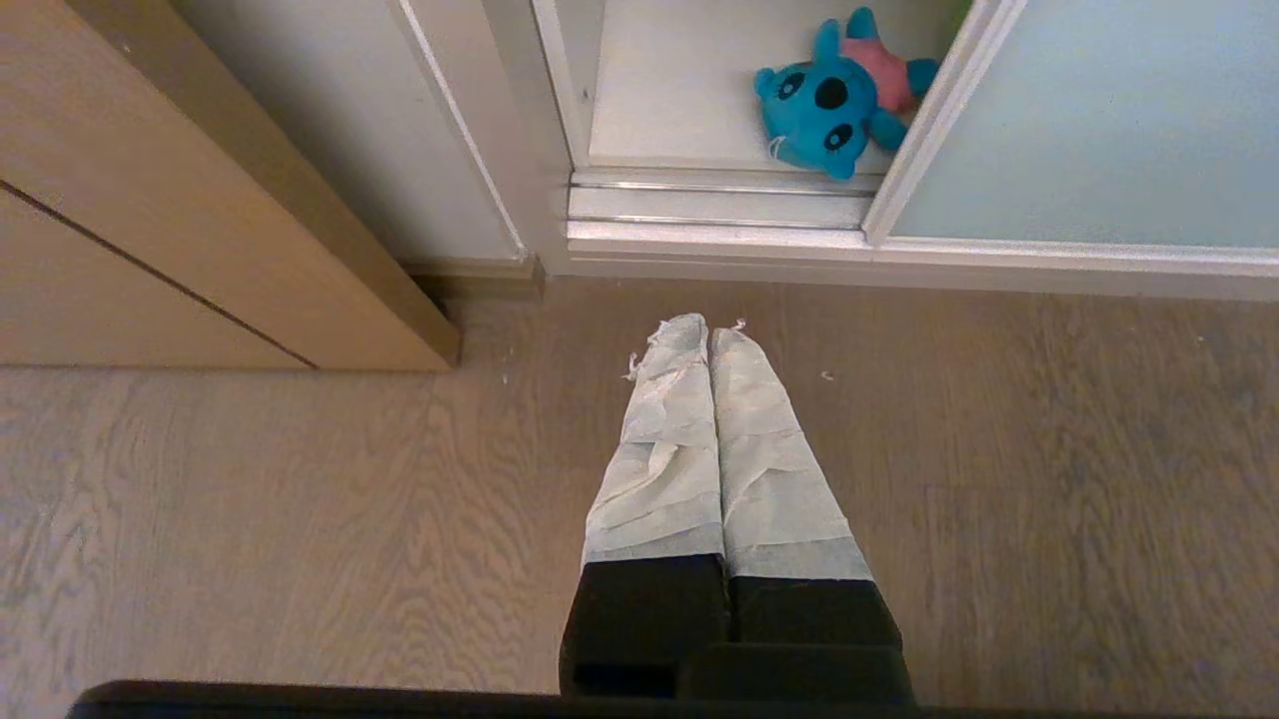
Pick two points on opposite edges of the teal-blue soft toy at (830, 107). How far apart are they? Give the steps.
Physical size ≈ 16.7 cm
Edge pixels: (770, 152), (897, 58)
Apparent size = √((897 - 770)² + (152 - 58)²) = 158 px
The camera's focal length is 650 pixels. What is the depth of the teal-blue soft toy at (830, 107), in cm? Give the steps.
Depth = focal length · physical size / apparent size = 650 · 16.7 / 158 = 68.7 cm
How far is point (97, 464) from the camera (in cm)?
74.2
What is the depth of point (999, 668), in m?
0.627
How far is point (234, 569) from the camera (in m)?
0.694
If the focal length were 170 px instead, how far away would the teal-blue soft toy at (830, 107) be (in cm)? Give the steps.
Depth = focal length · physical size / apparent size = 170 · 16.7 / 158 = 18.0 cm
